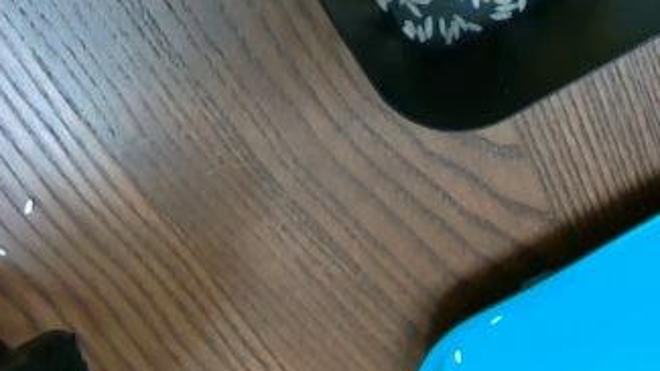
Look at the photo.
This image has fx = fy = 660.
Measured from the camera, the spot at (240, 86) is 0.206 m away.
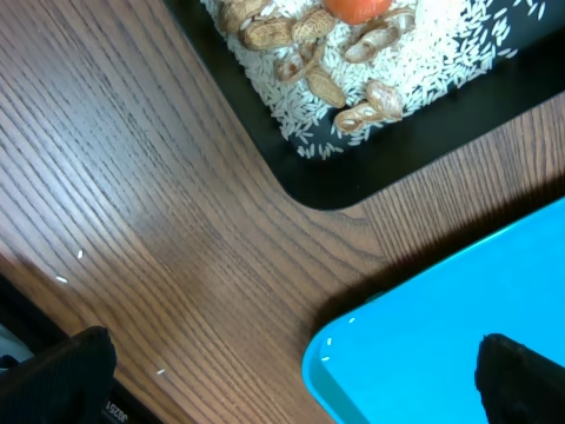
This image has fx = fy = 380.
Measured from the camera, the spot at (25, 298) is 0.229 m away.
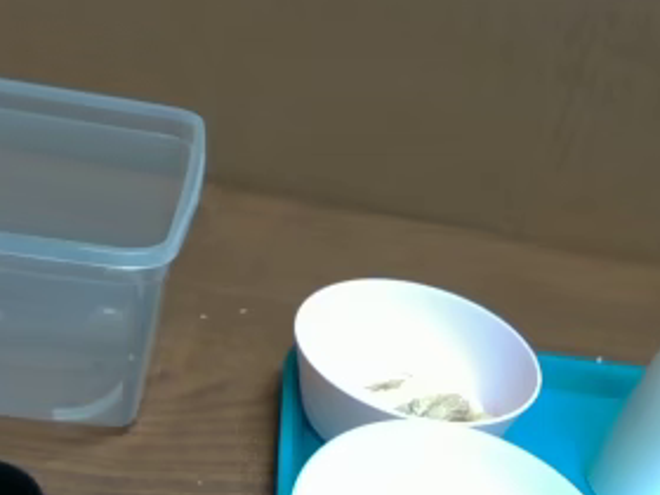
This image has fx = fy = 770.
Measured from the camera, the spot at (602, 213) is 0.631 m away.
